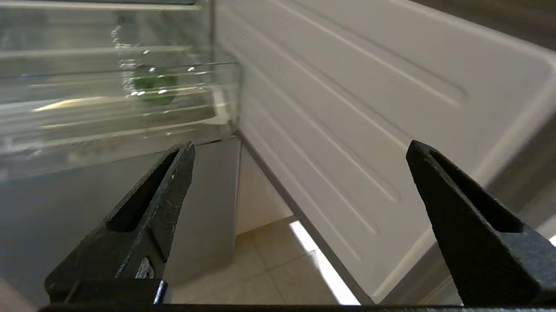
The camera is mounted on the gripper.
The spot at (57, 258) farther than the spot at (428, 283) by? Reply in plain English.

Along the viewing axis, the spot at (57, 258) lies beyond the spot at (428, 283) by 458 millimetres.

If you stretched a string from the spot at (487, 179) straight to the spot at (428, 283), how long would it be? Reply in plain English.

The distance from the spot at (487, 179) to the spot at (428, 283) is 116 millimetres.

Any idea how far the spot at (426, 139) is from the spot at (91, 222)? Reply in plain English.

The spot at (91, 222) lies at a distance from the spot at (426, 139) of about 764 millimetres.

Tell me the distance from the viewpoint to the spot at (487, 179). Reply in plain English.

The distance from the camera to the spot at (487, 179) comes out to 195 millimetres.

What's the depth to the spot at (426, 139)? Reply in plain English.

In camera coordinates, the spot at (426, 139) has a depth of 222 millimetres.

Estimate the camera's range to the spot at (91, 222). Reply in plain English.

The spot at (91, 222) has a depth from the camera of 689 millimetres.

